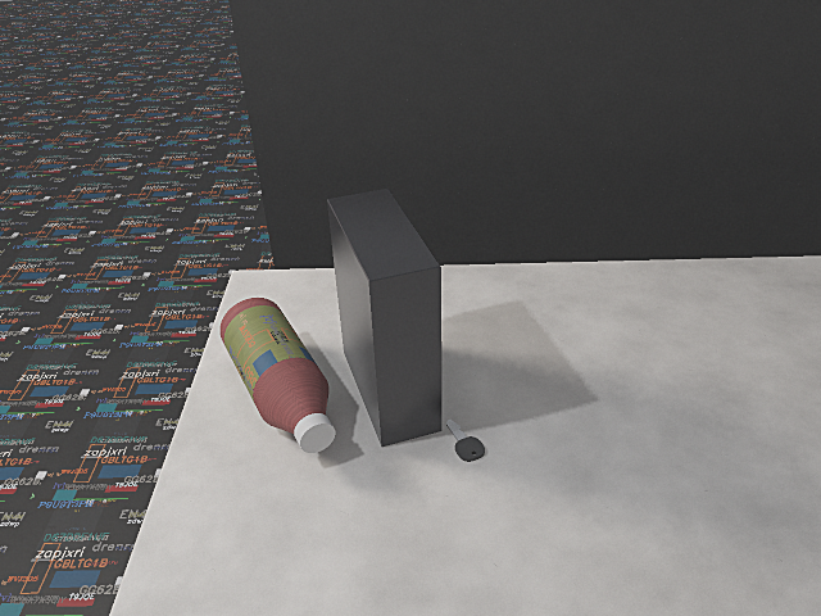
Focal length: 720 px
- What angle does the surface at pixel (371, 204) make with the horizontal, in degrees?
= 0
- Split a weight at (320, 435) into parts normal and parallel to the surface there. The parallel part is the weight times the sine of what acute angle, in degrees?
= 90
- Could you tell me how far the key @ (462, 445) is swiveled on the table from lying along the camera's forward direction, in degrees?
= 24
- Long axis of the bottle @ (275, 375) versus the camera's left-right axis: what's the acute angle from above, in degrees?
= 62
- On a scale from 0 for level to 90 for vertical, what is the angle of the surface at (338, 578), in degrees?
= 0
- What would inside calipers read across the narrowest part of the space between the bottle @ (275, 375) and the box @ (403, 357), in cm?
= 2.9
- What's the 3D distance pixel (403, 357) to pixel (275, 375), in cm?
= 11.3
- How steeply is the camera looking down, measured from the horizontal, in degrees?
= 37
